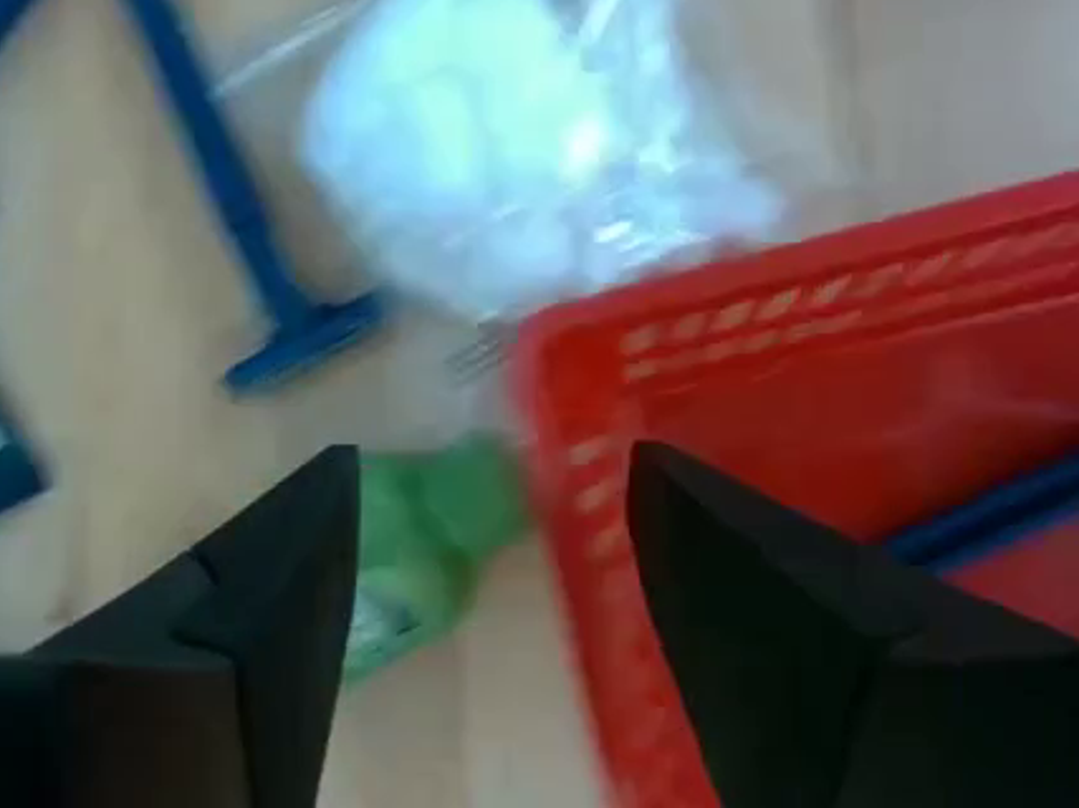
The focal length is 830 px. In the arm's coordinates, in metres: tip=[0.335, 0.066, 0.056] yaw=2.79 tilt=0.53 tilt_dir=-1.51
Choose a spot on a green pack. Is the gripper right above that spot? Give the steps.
Green pack: at (415, 541)
Spot straight below the gripper: (549, 478)
Gap right in the image ≈ -0.025 m
Gap up in the image ≈ -0.012 m
Image right, in the arm's axes = (cos(yaw), sin(yaw)) = (cos(2.79), sin(2.79)) = (-0.939, 0.344)
Image up, in the arm's axes = (-sin(yaw), cos(yaw)) = (-0.344, -0.939)
Move = gap right × image right + gap up × image up = -0.025 × (-0.939, 0.344) + (-0.012) × (-0.344, -0.939) = (0.028, 0.003) m
Goal = tip + move = (0.335, 0.066) + (0.028, 0.003) = (0.363, 0.069) m
Length of the move = √(0.028² + 0.003²) = 0.028 m
Lined up (within 0.02 m)? 0.028 ≥ 0.02, so no
